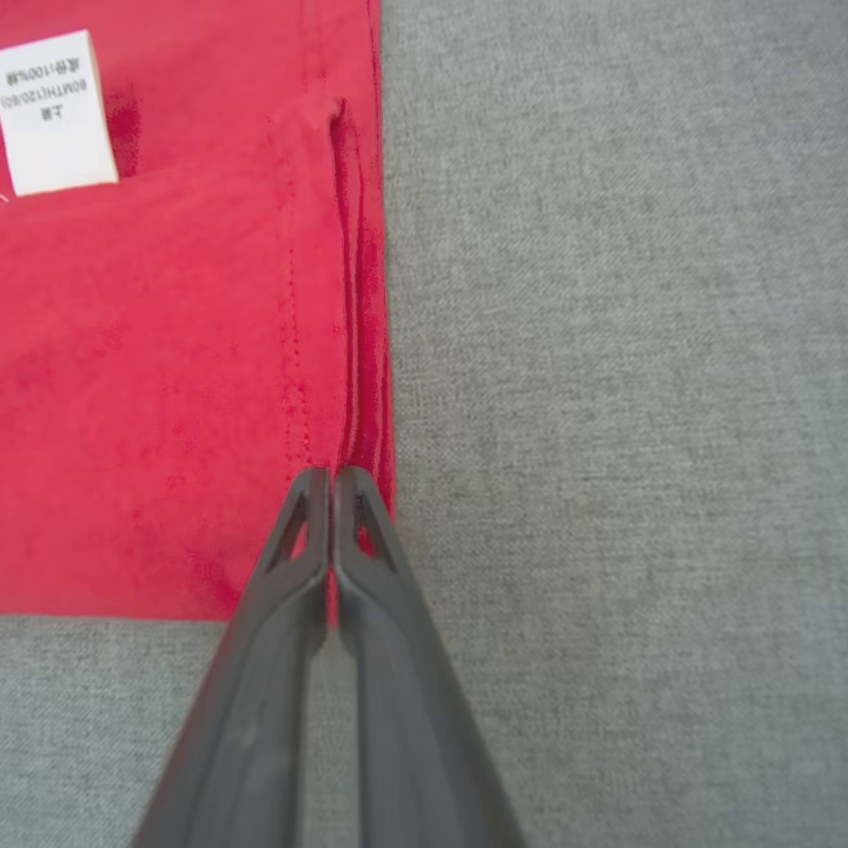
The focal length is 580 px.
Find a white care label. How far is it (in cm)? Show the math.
Pixel: (45, 74)
Endpoints: (36, 41), (68, 187)
Size in the image = √((68 − 36)² + (187 − 41)²) = 149 px
Actual size ≈ 3.4 cm
Distance = focal length × actual size ÷ size in the image = 580 × 3.4 ÷ 149 = 13.2 cm
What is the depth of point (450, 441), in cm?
11.0
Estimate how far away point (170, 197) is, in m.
0.130
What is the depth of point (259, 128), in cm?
13.5
